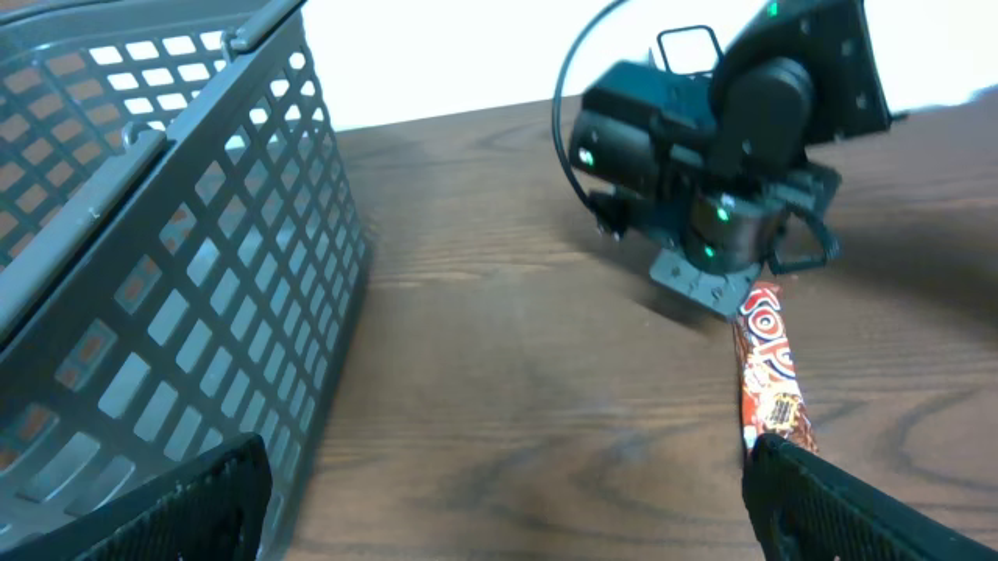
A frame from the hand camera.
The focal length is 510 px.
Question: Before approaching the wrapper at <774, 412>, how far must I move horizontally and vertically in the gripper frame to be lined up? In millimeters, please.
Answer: 191 millimeters right; 167 millimeters down

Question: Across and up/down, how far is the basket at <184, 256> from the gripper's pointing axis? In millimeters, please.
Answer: 152 millimeters left; 23 millimeters down

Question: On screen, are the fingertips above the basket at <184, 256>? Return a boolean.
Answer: false

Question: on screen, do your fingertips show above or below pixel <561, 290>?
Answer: below

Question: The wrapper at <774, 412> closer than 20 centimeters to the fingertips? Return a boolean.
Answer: false

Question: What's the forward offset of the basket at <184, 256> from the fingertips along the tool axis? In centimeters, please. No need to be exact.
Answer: 15 centimeters

